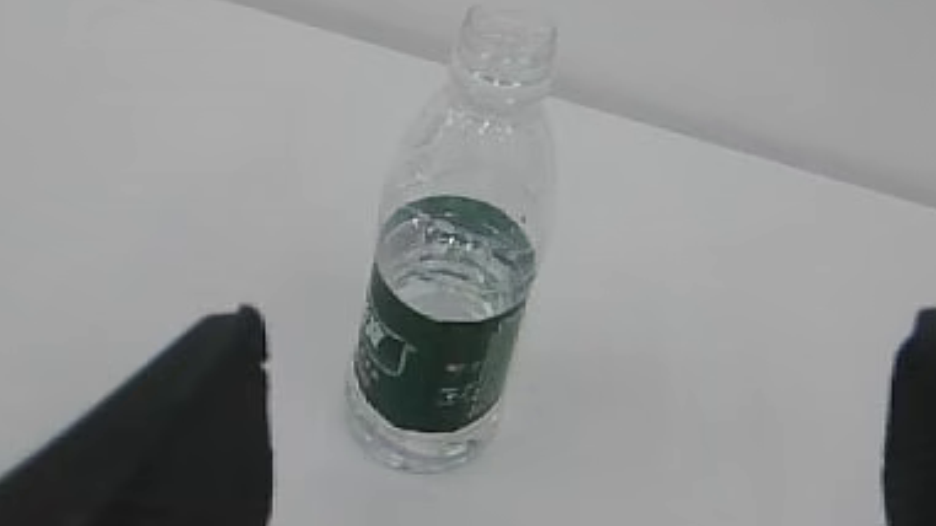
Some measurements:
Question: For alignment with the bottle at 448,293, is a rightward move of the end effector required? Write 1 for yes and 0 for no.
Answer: 0

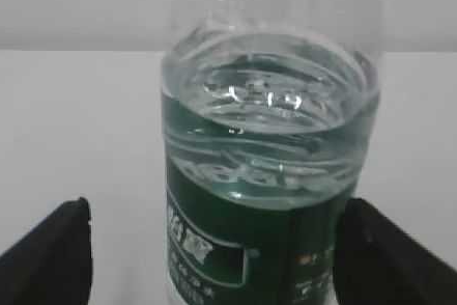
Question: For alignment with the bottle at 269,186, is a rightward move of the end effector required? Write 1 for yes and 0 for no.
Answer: 1

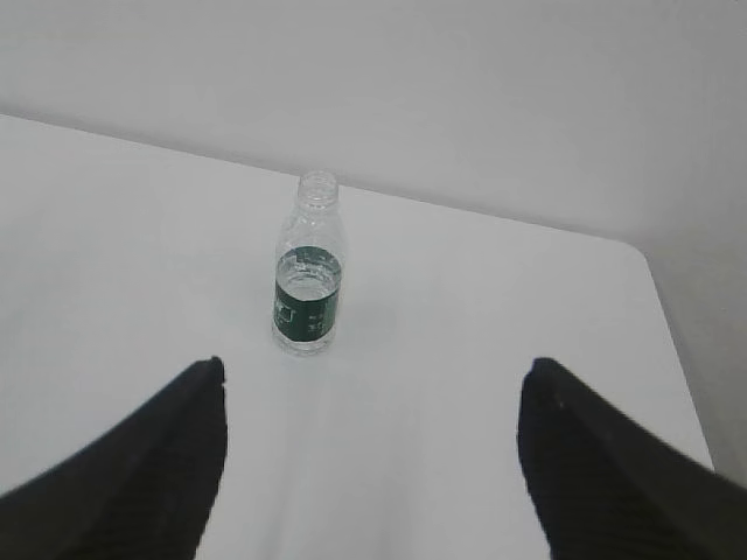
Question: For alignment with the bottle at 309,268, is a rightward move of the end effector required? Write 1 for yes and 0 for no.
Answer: 0

